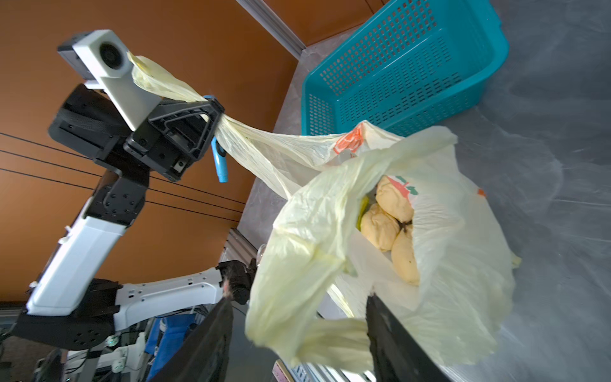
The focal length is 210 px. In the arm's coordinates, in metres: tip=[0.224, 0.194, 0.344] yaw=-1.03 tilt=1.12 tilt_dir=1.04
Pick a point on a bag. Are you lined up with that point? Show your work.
Bag: pixel (291, 165)
Going straight down, the gripper lands at: (318, 308)
Error right in the picture ≈ -0.084 m
Error up in the picture ≈ 0.136 m
Picture right, in the arm's axes = (cos(yaw), sin(yaw)) = (cos(-1.03), sin(-1.03)) = (0.515, -0.857)
Picture up, in the arm's axes = (-sin(yaw), cos(yaw)) = (0.857, 0.515)
Move = error right × picture right + error up × picture up = -0.084 × (0.515, -0.857) + 0.136 × (0.857, 0.515) = (0.073, 0.142) m
Goal = tip + move = (0.224, 0.194) + (0.073, 0.142) = (0.297, 0.336) m
Length of the move = √(0.073² + 0.142²) = 0.160 m
Lined up (within 0.02 m)? 0.160 ≥ 0.02, so no
